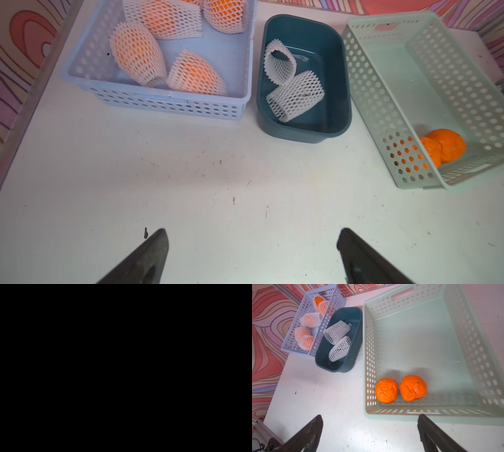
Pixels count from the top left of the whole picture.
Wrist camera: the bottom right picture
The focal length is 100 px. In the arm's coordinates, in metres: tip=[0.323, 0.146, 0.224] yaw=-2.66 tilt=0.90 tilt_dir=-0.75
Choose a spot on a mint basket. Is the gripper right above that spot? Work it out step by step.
Mint basket: pixel (479, 352)
Going straight down, the gripper lands at: (396, 411)
Offset right in the picture ≈ 0.170 m
Offset up in the picture ≈ 0.105 m
Picture right, in the arm's axes = (cos(yaw), sin(yaw)) = (cos(-2.66), sin(-2.66)) = (-0.886, -0.463)
Picture up, in the arm's axes = (-sin(yaw), cos(yaw)) = (0.463, -0.886)
Move = offset right × picture right + offset up × picture up = 0.170 × (-0.886, -0.463) + 0.105 × (0.463, -0.886) = (-0.102, -0.172) m
New position = tip + move = (0.323, 0.146) + (-0.102, -0.172) = (0.221, -0.026) m
Length of the move = √((-0.102)² + (-0.172)²) = 0.200 m
Lined up (within 0.02 m)? 0.200 ≥ 0.02, so no
